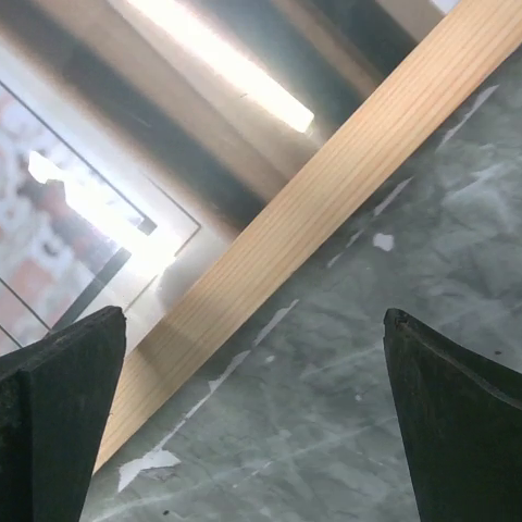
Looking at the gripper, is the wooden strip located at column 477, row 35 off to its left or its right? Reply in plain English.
Compared with the jaws, the wooden strip located at column 477, row 35 is off to the right.
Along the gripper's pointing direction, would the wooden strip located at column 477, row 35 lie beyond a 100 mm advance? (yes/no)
No
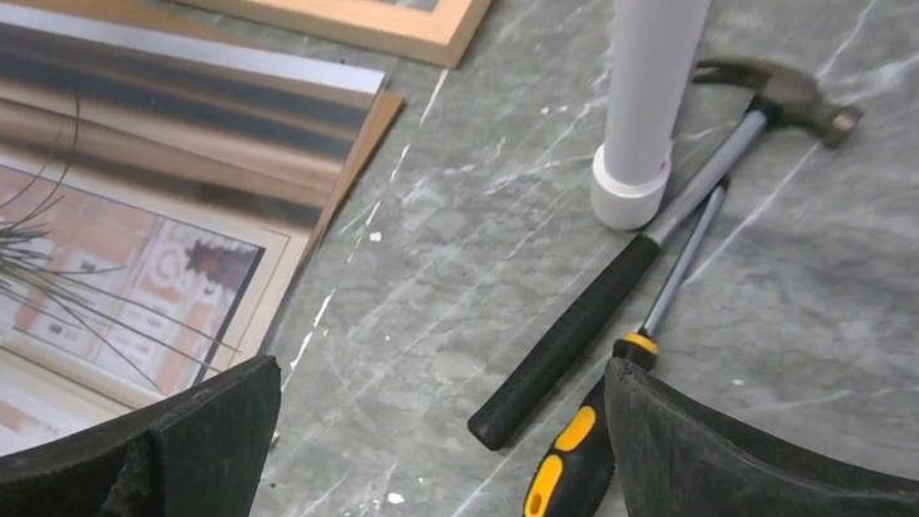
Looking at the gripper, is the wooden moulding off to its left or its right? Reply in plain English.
Compared with the jaws, the wooden moulding is off to the left.
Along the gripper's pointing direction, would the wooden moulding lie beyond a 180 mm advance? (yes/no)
Yes
